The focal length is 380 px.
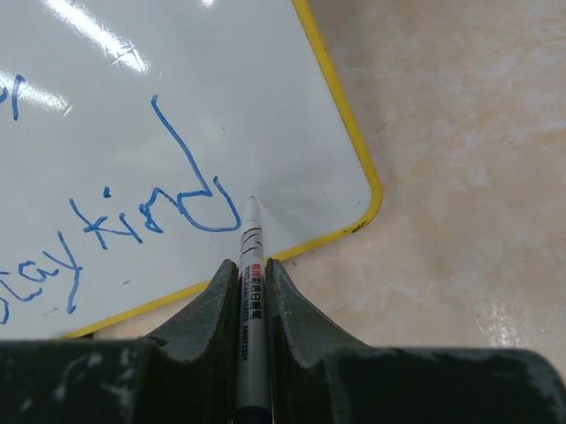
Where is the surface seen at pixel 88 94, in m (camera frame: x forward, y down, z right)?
(0.185, -0.058, -0.097)

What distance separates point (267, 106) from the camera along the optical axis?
0.629ft

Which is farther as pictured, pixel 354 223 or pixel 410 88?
pixel 410 88

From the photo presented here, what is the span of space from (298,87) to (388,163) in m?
0.115

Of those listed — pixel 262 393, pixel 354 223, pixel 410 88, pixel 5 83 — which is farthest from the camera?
pixel 410 88

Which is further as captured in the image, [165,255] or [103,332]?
[103,332]

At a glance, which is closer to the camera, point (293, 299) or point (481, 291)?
point (293, 299)

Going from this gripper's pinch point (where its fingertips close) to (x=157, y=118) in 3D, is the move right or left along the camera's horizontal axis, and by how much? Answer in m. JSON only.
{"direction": "left", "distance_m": 0.054}

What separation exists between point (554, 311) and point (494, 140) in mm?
113

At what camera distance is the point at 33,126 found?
19.3cm

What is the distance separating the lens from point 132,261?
9.65 inches

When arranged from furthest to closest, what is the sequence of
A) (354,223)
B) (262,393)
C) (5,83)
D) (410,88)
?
(410,88) > (354,223) > (5,83) > (262,393)

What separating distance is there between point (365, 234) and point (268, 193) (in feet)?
0.279

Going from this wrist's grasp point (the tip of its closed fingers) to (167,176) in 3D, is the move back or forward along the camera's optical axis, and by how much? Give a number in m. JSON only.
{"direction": "forward", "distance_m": 0.063}

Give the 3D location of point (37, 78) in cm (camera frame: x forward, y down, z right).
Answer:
(18.0, -6.5, -12.0)

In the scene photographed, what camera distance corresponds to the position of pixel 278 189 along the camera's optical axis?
218 millimetres

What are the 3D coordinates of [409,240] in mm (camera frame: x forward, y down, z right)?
(258, 19, 84)

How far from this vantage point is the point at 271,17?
0.170 metres

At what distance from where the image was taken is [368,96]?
0.969 ft

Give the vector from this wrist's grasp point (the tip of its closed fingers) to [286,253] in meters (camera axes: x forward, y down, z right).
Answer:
(0.095, 0.005, 0.013)

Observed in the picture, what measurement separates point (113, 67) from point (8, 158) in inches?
3.32

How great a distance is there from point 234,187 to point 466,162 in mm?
158

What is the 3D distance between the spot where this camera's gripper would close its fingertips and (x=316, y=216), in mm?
87

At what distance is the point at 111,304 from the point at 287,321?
0.223m

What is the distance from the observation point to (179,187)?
21.6 centimetres

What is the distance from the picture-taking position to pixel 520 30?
0.276 meters

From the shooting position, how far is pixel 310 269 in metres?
0.270
